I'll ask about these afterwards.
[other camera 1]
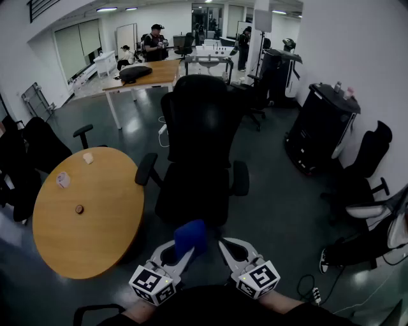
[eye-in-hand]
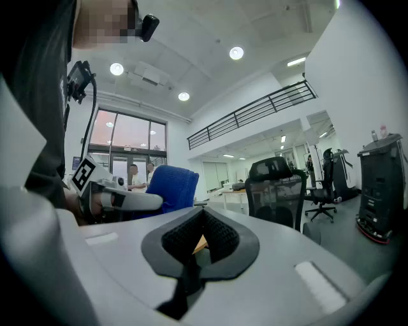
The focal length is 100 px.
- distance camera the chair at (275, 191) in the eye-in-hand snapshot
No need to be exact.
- 63 cm
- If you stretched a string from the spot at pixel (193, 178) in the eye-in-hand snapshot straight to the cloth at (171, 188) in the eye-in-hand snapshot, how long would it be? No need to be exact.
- 4 cm
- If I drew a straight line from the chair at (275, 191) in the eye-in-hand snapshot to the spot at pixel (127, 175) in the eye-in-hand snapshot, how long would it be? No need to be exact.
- 459 cm
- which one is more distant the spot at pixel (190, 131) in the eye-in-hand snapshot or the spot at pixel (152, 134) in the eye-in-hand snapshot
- The spot at pixel (190, 131) in the eye-in-hand snapshot
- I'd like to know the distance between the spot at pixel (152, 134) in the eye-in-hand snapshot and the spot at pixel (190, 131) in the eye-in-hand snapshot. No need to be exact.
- 222 cm
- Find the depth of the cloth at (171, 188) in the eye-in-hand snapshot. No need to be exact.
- 15 cm
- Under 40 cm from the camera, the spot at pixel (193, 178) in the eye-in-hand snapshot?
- Yes
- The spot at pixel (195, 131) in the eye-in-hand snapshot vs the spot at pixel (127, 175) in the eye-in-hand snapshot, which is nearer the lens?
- The spot at pixel (127, 175) in the eye-in-hand snapshot
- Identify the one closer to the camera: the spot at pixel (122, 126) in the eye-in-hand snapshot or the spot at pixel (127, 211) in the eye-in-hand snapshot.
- The spot at pixel (127, 211) in the eye-in-hand snapshot
